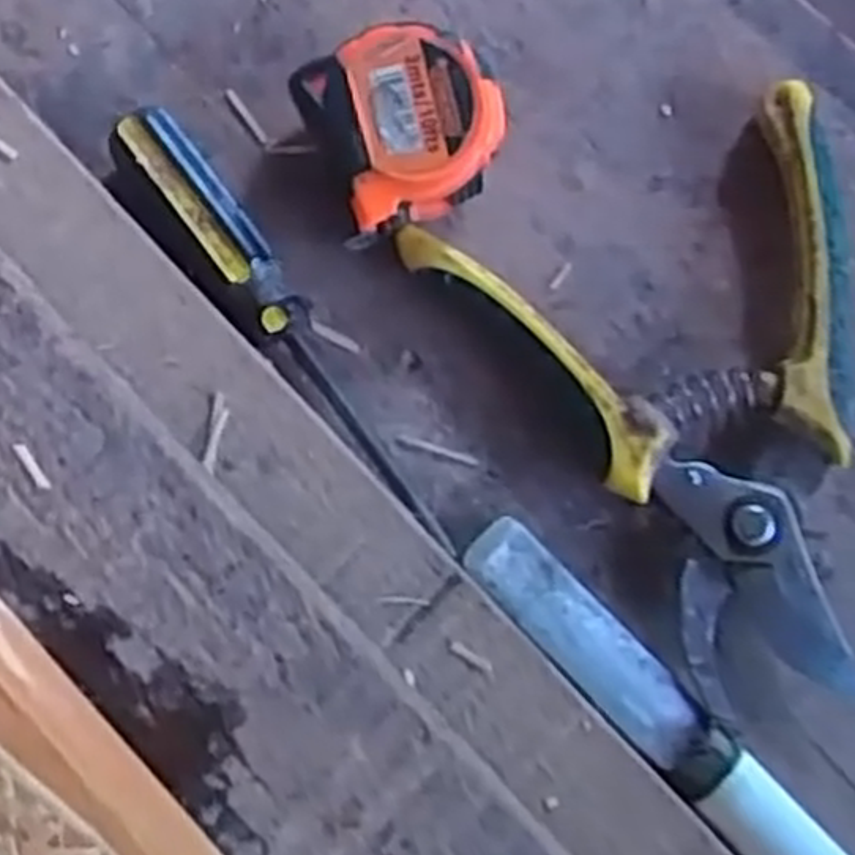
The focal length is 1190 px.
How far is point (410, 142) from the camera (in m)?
0.362
